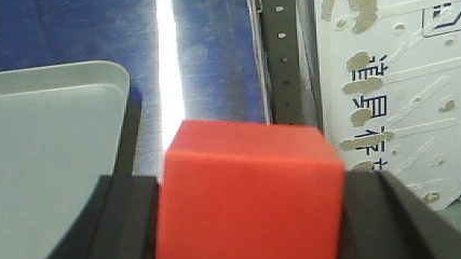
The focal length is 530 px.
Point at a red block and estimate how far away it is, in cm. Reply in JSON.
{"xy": [252, 191], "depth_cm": 9.3}
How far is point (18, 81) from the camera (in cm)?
41.6
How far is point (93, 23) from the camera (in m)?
0.491
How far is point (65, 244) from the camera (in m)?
0.087
